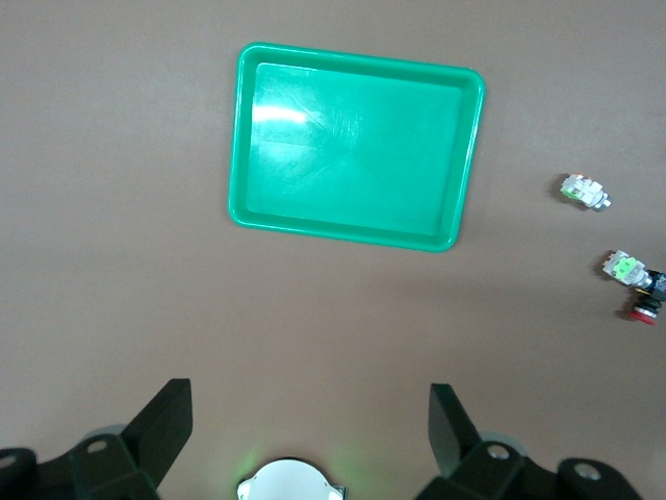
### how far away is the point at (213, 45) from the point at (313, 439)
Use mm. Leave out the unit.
645

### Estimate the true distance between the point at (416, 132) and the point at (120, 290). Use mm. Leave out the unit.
525

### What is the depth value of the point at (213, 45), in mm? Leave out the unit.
560

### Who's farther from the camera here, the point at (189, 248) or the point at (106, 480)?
point at (189, 248)

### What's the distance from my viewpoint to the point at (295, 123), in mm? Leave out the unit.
580

